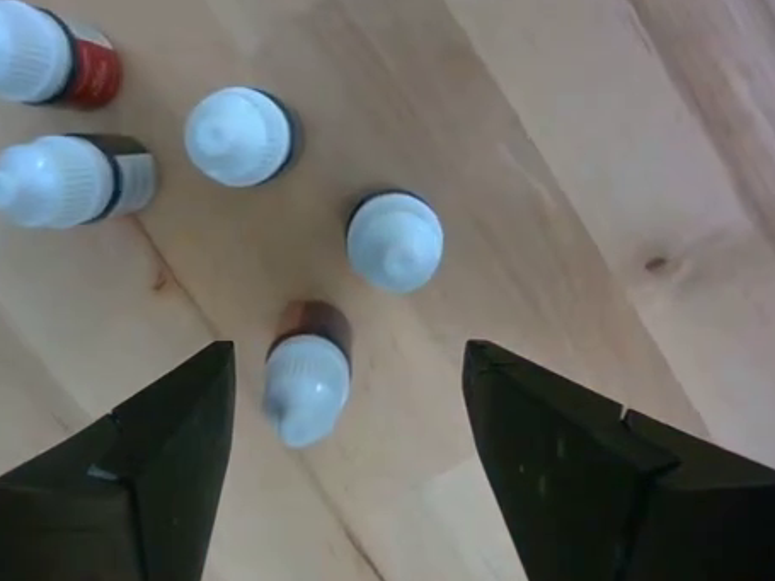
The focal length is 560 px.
[request] Scanning the image like a line of English text, which would you come to first, the white cap @ 397,234 or the white-capped bottle @ 36,58?
[reply] the white-capped bottle
[request] Were the white cap @ 397,234 swapped with the white-capped bottle @ 36,58, would the white cap @ 397,234 move toward the right side of the frame?
[reply] no
